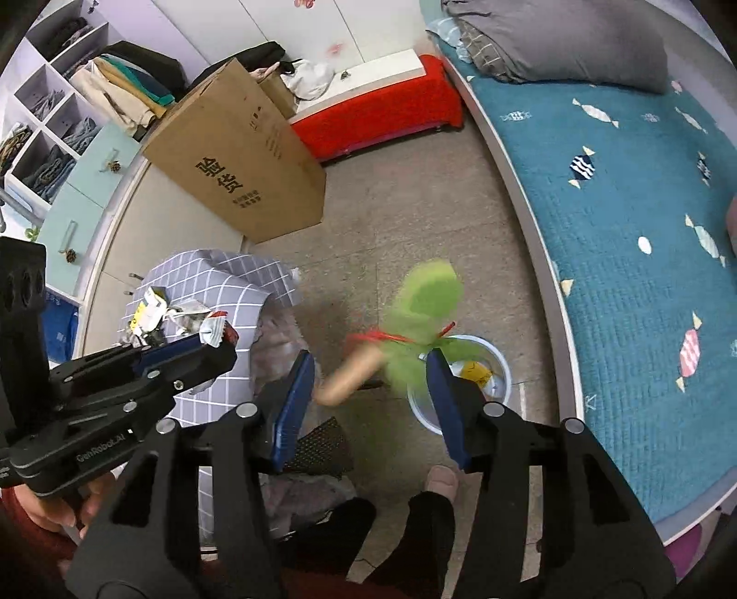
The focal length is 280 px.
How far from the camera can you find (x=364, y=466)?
838 mm

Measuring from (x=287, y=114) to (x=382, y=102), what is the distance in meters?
0.454

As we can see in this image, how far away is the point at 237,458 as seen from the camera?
0.183ft

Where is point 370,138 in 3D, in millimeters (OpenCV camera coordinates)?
(0, -718, 1273)

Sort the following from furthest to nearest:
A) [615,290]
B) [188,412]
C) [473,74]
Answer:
1. [473,74]
2. [615,290]
3. [188,412]

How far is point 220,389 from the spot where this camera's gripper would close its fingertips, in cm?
26.9

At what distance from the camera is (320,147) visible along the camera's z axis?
1303 mm

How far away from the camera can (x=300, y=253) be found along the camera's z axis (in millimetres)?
1303

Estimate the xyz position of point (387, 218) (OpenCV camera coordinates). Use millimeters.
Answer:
(71, -282, 1200)

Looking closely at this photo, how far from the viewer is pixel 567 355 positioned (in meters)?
0.435

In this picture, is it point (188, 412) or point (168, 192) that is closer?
point (188, 412)

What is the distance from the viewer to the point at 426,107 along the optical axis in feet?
3.638

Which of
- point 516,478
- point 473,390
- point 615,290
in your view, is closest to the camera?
point 516,478

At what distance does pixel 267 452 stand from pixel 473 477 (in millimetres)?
918

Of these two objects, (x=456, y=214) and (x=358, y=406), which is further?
(x=456, y=214)

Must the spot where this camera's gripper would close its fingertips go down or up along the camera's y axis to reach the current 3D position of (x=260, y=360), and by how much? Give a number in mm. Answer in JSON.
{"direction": "down", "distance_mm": 64}

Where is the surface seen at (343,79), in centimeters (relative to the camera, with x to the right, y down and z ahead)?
(-13.5, -101.6, 114.4)

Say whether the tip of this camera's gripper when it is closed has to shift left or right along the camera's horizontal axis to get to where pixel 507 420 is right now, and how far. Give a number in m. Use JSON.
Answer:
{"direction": "right", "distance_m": 0.039}

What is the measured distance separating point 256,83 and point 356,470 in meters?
1.555

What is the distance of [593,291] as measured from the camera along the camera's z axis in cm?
41.4

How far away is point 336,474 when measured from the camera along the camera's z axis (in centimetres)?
68.2

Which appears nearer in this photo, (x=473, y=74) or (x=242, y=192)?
(x=473, y=74)

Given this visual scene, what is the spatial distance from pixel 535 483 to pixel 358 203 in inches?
52.48

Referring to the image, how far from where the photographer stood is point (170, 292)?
0.430 m

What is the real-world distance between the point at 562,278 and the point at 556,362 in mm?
192

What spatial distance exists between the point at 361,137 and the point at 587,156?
1.038m

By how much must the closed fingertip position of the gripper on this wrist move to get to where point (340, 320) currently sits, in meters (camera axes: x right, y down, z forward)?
(-0.117, 0.104, 0.959)
